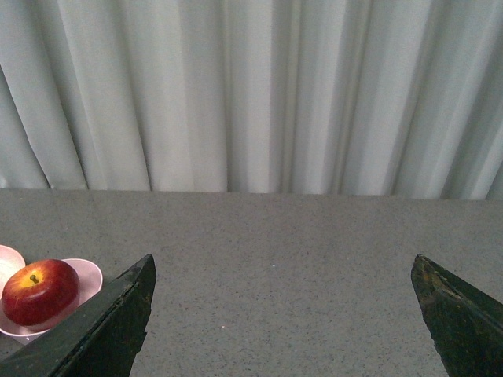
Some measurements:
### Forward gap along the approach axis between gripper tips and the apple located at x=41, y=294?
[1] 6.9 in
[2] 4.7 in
1

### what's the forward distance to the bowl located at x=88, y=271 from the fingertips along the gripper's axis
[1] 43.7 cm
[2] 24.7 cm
2

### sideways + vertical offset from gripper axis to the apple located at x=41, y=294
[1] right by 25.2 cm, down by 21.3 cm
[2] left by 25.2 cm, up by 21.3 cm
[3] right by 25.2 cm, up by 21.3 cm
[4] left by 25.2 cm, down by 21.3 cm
4

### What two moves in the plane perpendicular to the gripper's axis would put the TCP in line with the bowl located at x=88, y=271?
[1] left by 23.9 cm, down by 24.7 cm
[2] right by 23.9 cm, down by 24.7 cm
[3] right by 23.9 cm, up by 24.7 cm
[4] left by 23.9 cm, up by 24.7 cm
1

